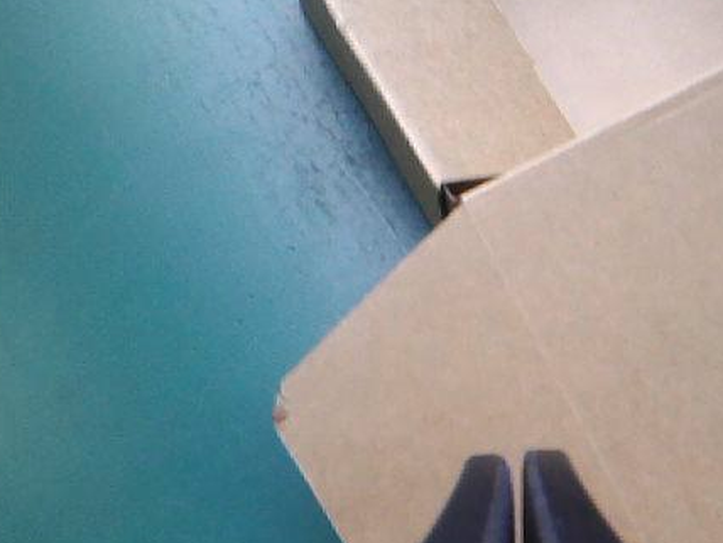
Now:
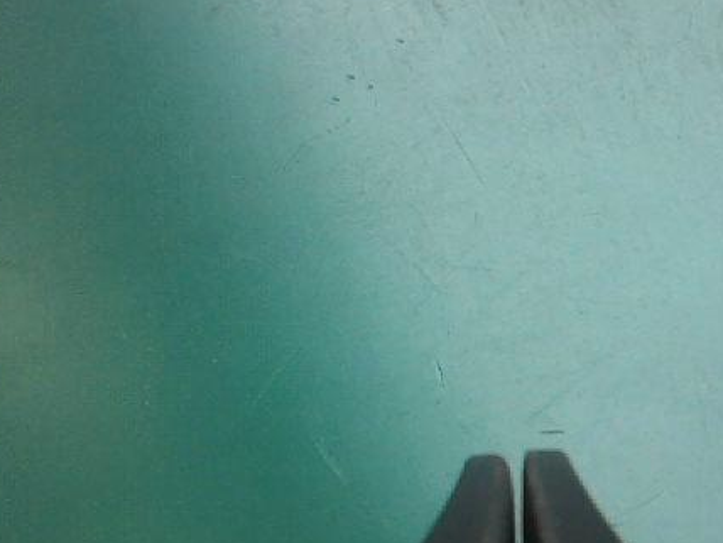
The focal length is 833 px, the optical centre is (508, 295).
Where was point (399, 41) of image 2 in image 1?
[291, 248]
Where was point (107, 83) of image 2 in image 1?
[9, 345]
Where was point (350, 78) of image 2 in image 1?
[249, 296]
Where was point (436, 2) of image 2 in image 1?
[320, 200]
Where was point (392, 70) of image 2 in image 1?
[289, 281]
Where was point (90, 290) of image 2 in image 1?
out of view
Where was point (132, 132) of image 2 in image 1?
[44, 394]
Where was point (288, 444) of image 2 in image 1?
out of view
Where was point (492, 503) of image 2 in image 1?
on the gripper
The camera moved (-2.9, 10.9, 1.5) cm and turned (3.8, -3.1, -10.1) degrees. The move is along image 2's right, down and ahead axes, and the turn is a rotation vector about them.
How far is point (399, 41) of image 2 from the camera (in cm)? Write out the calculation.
Same point in image 1: (291, 248)
Lens distortion: small
With the camera's turn undone = (291, 248) rotated by (-3.8, 3.1, 10.1) degrees = (345, 270)
Parallax in y = 270 - 41 = 229 px
Pixels from centre = 270 - 295 = -25 px
Depth = (focal length × move down - pixels from centre × move ahead) / parallax = (833 × 10.9 - (-25) × 1.5) / 229 = (9079.7 - (-37.5)) / 229 = 9117.2 / 229 = 39.8 cm
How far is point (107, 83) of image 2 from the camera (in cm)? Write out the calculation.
Same point in image 1: (9, 345)
Lens distortion: small
With the camera's turn undone = (9, 345) rotated by (-3.8, 3.1, 10.1) degrees = (61, 316)
Parallax in y = 316 - 83 = 233 px
Pixels from centre = 316 - 295 = 21 px
Depth = (focal length × move down - pixels from centre × move ahead) / parallax = (833 × 10.9 - 21 × 1.5) / 233 = (9079.7 - 31.5) / 233 = 9048.2 / 233 = 38.8 cm
